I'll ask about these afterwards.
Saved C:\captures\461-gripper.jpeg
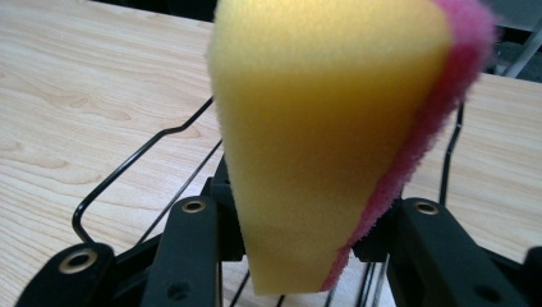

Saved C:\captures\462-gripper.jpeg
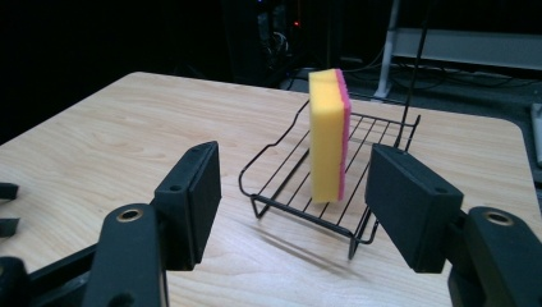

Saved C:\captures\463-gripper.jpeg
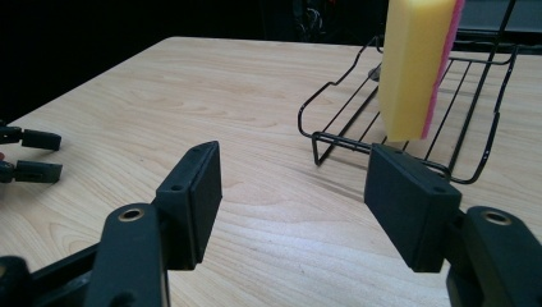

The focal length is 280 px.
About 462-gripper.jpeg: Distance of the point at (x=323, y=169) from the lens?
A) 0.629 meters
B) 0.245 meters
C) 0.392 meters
B
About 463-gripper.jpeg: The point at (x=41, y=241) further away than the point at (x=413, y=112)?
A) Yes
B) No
A
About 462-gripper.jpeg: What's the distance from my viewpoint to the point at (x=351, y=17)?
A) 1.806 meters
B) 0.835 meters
A
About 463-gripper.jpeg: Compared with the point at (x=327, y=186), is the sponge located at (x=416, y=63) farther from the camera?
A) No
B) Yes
A
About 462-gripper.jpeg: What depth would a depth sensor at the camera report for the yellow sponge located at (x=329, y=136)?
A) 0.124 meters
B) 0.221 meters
B
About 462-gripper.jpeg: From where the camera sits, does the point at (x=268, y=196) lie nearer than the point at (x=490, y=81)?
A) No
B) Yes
B
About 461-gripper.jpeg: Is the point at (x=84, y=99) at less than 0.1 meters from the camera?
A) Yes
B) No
B
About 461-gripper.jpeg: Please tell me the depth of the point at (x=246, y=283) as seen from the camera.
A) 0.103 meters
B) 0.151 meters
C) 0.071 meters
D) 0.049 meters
B
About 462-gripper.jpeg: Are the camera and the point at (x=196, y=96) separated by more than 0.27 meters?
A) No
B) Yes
B
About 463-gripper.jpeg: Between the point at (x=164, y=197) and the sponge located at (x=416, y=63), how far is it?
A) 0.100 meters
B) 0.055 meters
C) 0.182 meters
C
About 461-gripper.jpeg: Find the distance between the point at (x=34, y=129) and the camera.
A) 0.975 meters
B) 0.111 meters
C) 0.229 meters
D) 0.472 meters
C
